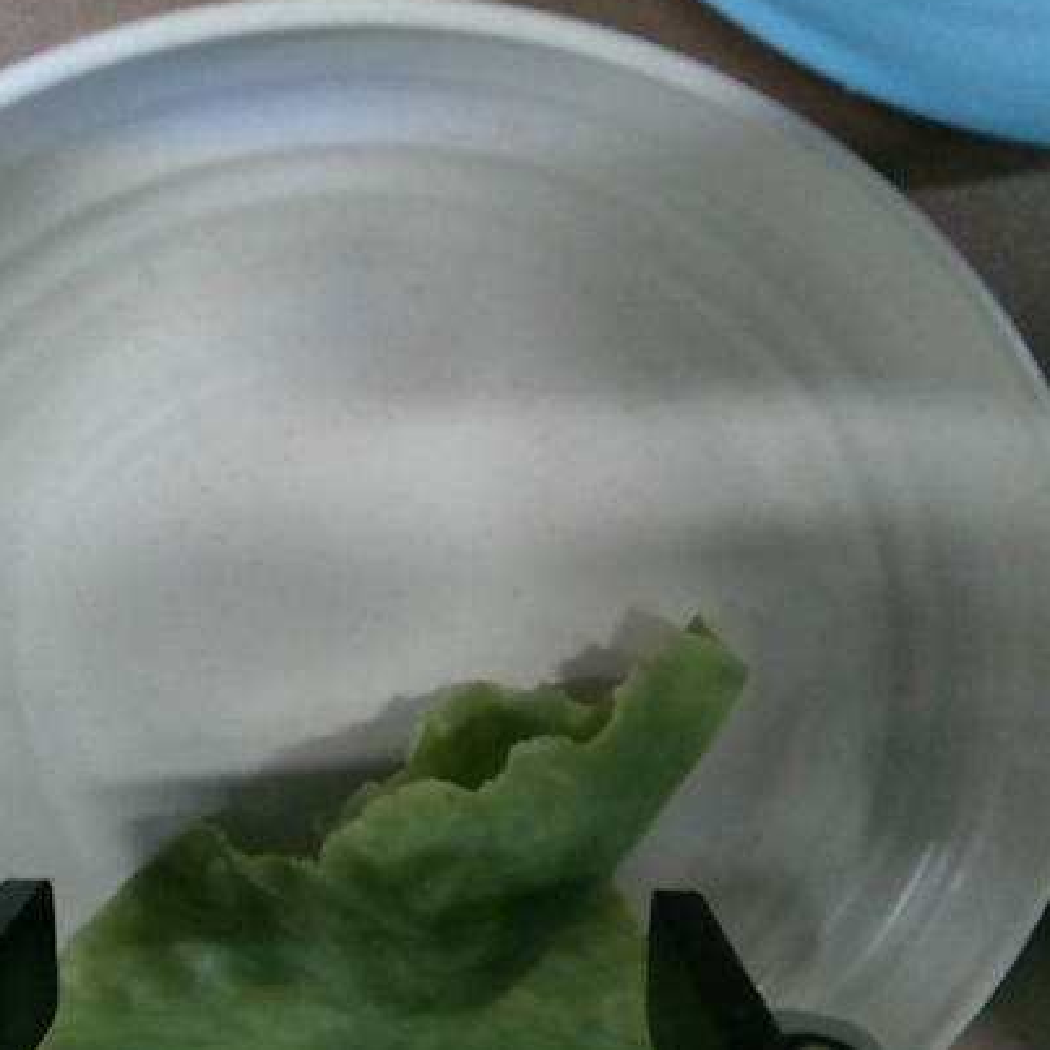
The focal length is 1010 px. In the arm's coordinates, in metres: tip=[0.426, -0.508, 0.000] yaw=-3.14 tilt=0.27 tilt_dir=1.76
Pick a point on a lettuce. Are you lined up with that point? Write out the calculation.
Lettuce: pixel (412, 960)
Going straight down, the gripper lands at: (353, 937)
Error right in the image ≈ 0.009 m
Error up in the image ≈ 0.006 m (as if seen from straight overhead; perspective puts the point's pixel below the landing spot)
Image right, in the arm's axes = (cos(yaw), sin(yaw)) = (cos(-3.14), sin(-3.14)) = (-1.000, -0.002)
Image up, in the arm's axes = (-sin(yaw), cos(yaw)) = (0.002, -1.000)
Move = error right · image right + error up · image up = 0.009 · (-1.000, -0.002) + 0.006 · (0.002, -1.000) = (-0.009, -0.006) m
New position = tip + move = (0.426, -0.508) + (-0.009, -0.006) = (0.417, -0.514) m
Distance to move = √((-0.009)² + (-0.006)²) = 0.011 m
Lined up (within 0.02 m)? 0.011 < 0.02, so yes
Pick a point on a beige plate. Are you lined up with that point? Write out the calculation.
Beige plate: pixel (227, 386)
Going straight down, the gripper lands at: (353, 937)
Error right in the image ≈ -0.014 m
Error up in the image ≈ 0.091 m
Image right, in the arm's axes = (cos(yaw), sin(yaw)) = (cos(-3.14), sin(-3.14)) = (-1.000, -0.002)
Image up, in the arm's axes = (-sin(yaw), cos(yaw)) = (0.002, -1.000)
Move = error right · image right + error up · image up = -0.014 · (-1.000, -0.002) + 0.091 · (0.002, -1.000) = (0.014, -0.091) m
New position = tip + move = (0.426, -0.508) + (0.014, -0.091) = (0.440, -0.599) m
Distance to move = √(0.014² + (-0.091)²) = 0.092 m
Lined up (within 0.02 m)? 0.092 ≥ 0.02, so no
